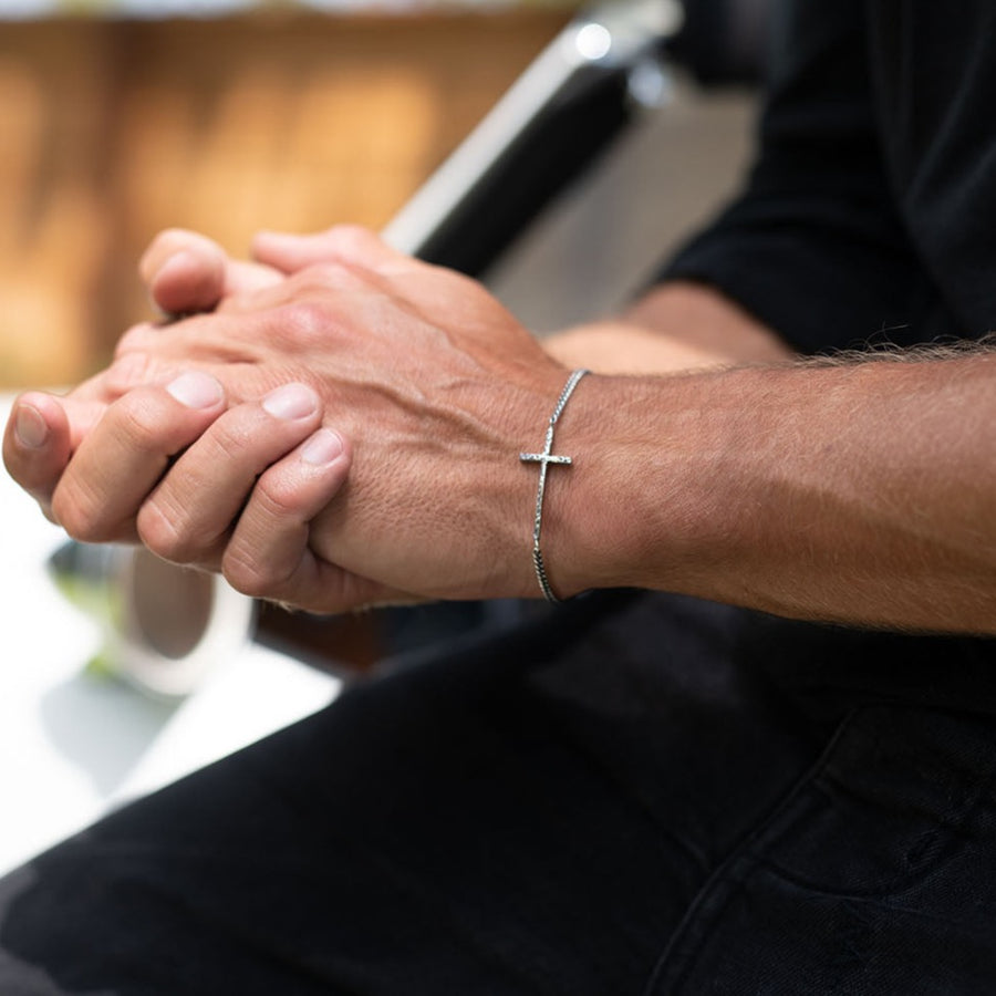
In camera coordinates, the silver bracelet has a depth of 49.3cm.
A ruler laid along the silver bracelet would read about 6.3cm.
